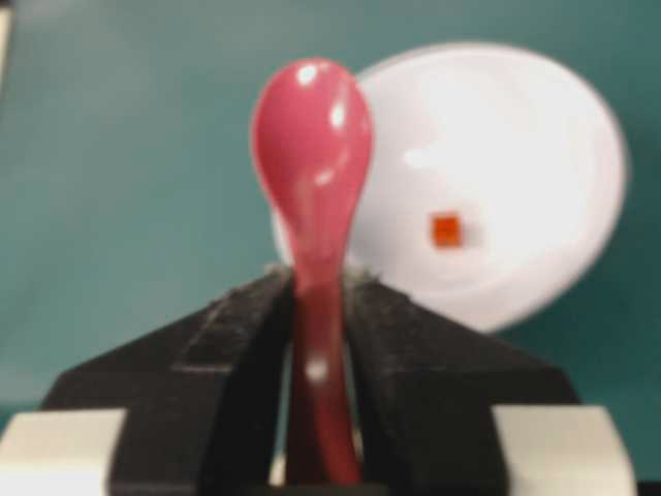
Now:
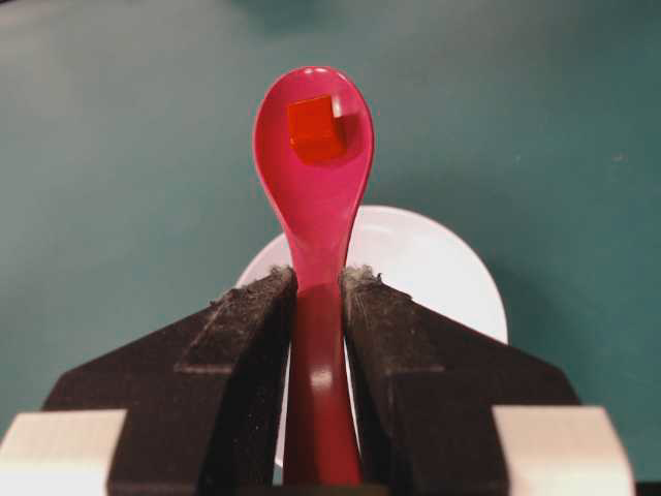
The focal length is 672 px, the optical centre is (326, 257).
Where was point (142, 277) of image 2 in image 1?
[195, 189]
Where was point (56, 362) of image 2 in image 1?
[110, 283]
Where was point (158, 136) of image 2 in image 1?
[206, 57]
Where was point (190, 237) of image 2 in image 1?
[244, 144]
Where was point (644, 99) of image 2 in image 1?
out of view
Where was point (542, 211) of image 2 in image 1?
[638, 55]
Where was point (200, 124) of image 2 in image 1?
[248, 38]
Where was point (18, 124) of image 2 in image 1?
[67, 71]
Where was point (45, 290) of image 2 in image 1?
[98, 217]
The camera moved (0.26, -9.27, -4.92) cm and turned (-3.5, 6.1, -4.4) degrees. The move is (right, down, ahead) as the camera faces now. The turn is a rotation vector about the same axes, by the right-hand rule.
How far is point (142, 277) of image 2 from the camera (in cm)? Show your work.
Match in image 1: (195, 189)
Lens distortion: small
With the camera's turn undone = (195, 189) rotated by (3.5, -6.1, 4.4) degrees = (125, 132)
Parallax in y = 132 − 277 = -145 px
Pixels from centre = 132 − 257 = -125 px
Depth = (focal length × move down − pixels from centre × move ahead) / parallax = (672 × (-9.27) − (-125) × (-4.92)) / (-145) = (-6229.44 − 615) / (-145) = -6844.44 / (-145) = 47.2 cm
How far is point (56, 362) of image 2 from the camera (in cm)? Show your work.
Match in image 1: (110, 283)
Lens distortion: small
With the camera's turn undone = (110, 283) rotated by (3.5, -6.1, 4.4) degrees = (28, 222)
Parallax in y = 222 − 362 = -140 px
Pixels from centre = 222 − 257 = -35 px
Depth = (focal length × move down − pixels from centre × move ahead) / parallax = (672 × (-9.27) − (-35) × (-4.92)) / (-140) = (-6229.44 − 172.2) / (-140) = -6401.64 / (-140) = 45.7 cm
